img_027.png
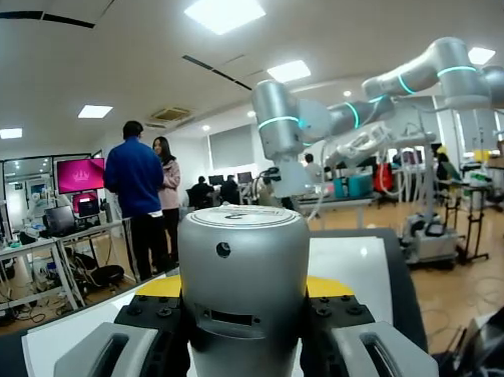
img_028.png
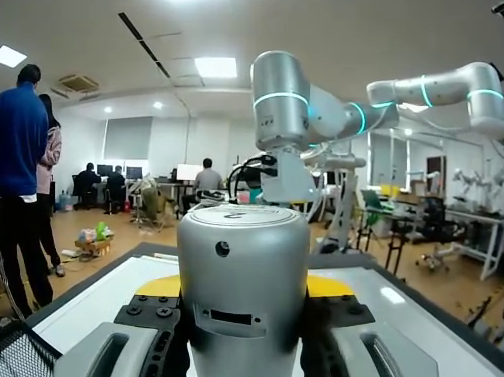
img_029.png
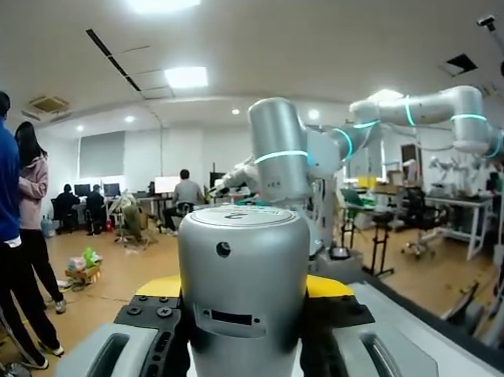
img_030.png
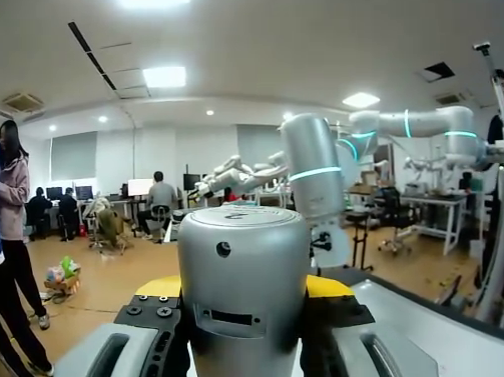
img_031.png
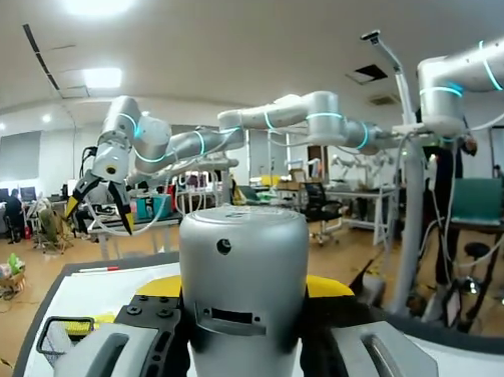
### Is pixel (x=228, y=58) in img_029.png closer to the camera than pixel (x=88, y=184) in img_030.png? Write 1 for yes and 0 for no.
1

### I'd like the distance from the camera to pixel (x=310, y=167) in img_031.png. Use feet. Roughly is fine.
18

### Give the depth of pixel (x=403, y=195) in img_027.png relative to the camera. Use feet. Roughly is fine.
13

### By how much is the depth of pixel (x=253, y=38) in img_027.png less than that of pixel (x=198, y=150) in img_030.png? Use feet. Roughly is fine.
8

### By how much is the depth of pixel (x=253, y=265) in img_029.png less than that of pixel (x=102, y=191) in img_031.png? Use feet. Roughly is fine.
10

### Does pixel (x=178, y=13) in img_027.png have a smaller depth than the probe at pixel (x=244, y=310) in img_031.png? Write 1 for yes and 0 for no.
0

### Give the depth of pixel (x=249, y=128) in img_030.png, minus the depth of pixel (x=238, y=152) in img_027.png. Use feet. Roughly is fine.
-3

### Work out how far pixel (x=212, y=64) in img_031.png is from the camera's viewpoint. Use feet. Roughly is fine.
9

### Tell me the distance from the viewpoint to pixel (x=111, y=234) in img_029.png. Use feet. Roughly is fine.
12

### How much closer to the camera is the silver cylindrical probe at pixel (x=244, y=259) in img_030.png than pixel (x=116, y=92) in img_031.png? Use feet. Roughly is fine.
9

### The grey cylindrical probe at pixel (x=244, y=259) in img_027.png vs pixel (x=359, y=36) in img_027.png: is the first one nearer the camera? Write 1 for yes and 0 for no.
1

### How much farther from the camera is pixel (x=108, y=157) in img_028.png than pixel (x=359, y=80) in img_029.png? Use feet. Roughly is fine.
5

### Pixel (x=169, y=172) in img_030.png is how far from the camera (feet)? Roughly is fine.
14

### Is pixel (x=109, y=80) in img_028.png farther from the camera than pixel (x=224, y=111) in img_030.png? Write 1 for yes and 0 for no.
0

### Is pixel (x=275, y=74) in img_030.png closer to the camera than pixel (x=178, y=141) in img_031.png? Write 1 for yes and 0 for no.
0

